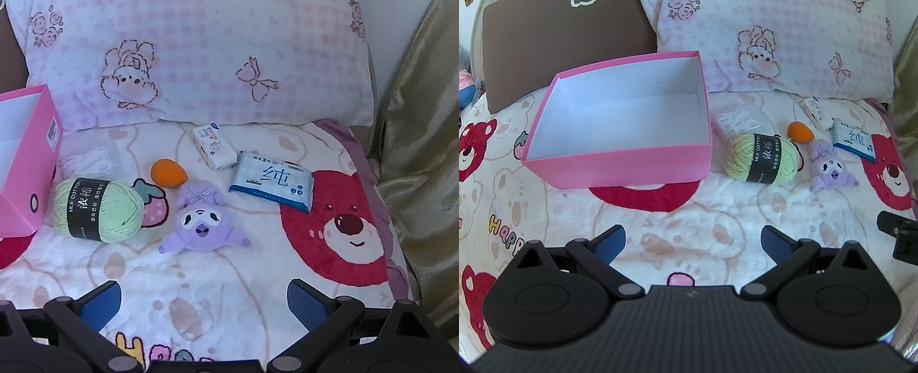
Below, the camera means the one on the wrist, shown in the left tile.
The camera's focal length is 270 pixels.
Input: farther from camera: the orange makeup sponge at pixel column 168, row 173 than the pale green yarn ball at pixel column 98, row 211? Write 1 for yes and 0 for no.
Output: 1
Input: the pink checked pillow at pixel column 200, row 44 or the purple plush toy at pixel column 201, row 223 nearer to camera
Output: The purple plush toy.
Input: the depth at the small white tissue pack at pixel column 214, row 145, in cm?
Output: 42.3 cm.
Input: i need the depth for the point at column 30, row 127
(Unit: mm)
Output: 286 mm.
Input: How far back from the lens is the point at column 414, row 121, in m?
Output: 0.661 m.
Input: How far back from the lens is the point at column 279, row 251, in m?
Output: 0.352 m.
